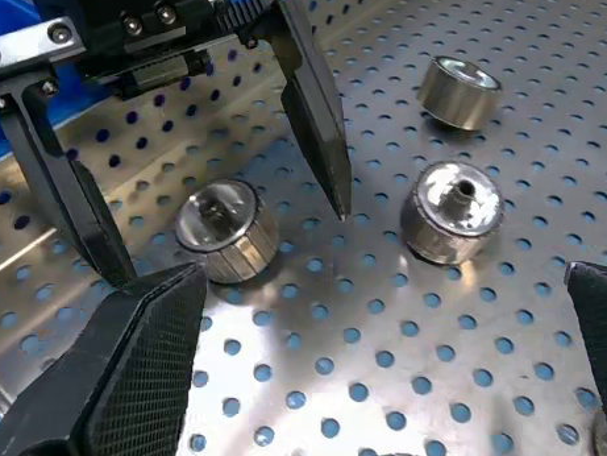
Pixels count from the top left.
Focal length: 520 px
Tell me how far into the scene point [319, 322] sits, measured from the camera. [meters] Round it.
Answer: Approximately 0.20 m.
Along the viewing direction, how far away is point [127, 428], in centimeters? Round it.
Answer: Roughly 7 cm.
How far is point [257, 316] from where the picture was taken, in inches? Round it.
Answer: 8 in, roughly.
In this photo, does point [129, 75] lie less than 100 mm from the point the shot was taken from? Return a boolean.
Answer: false
